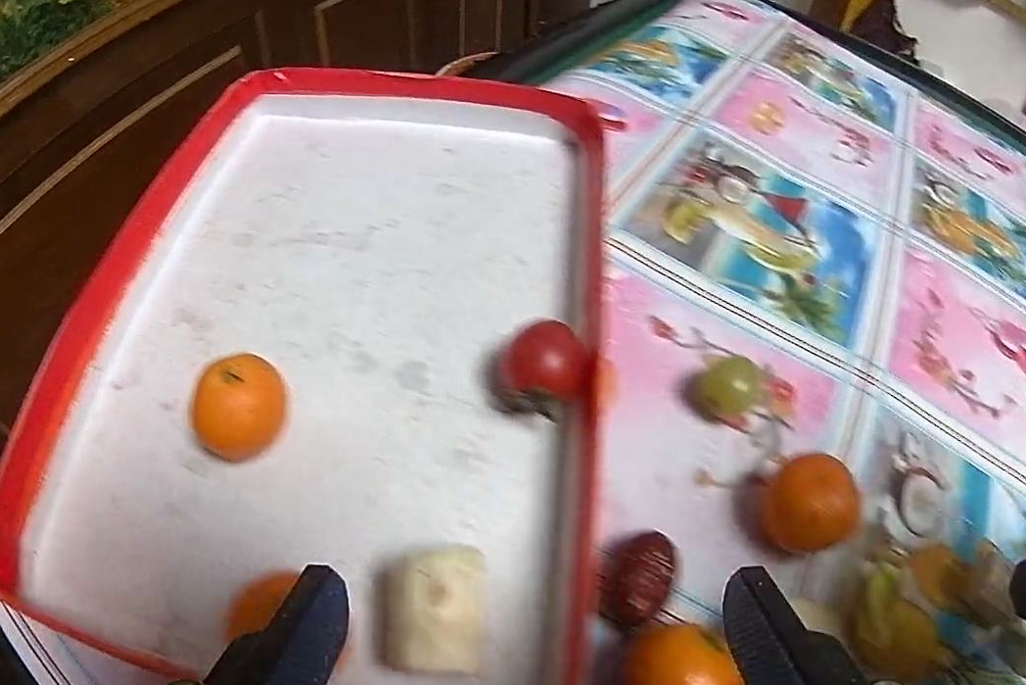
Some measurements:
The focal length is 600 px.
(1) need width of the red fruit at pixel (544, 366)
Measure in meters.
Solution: 0.032 m
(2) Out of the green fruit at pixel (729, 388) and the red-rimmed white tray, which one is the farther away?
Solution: the red-rimmed white tray
